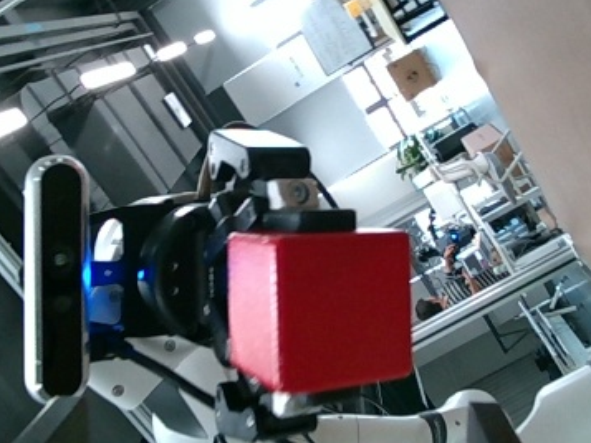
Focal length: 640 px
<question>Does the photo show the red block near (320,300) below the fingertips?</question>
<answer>no</answer>
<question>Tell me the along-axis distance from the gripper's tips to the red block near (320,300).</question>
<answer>~4.3 cm</answer>
